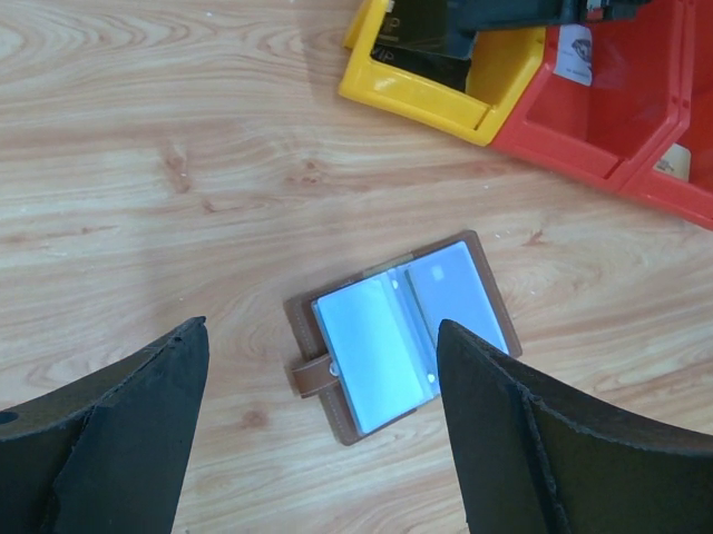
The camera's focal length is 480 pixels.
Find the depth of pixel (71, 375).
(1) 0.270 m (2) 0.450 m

1

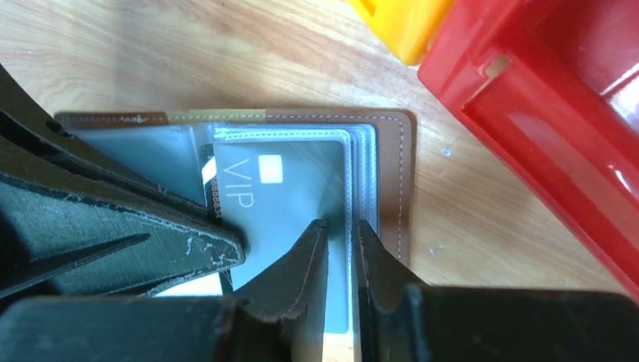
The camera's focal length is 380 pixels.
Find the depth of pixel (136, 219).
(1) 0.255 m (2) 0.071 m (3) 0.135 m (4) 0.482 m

3

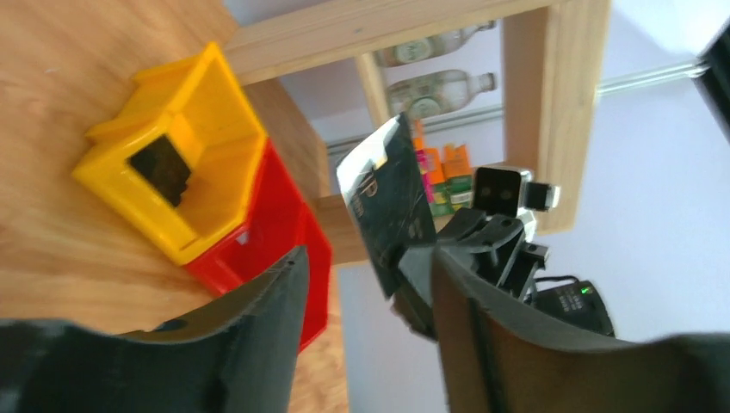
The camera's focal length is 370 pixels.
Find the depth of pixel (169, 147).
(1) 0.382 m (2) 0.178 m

1

